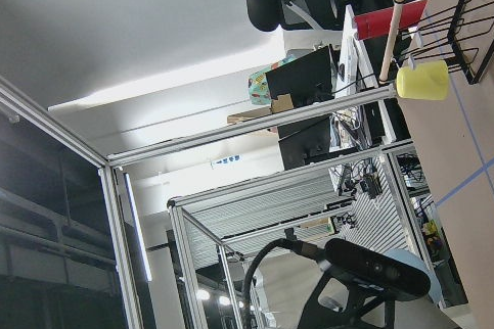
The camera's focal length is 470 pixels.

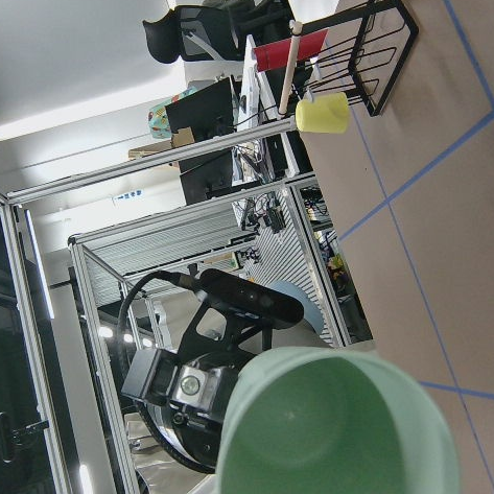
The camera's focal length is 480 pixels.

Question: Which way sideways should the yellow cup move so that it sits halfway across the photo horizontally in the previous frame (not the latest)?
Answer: left

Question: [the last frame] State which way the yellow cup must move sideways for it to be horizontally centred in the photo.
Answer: left

